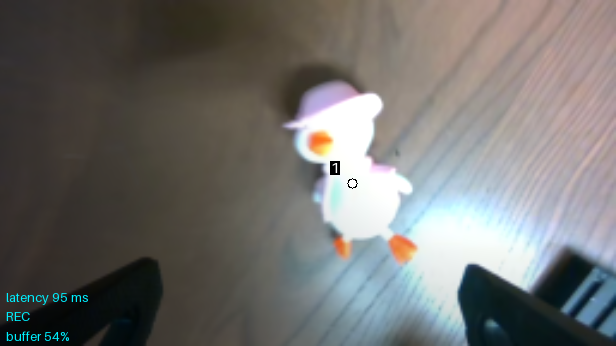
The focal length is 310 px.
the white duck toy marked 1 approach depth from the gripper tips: 11.4 cm.
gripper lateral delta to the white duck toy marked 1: 3.0 cm right.
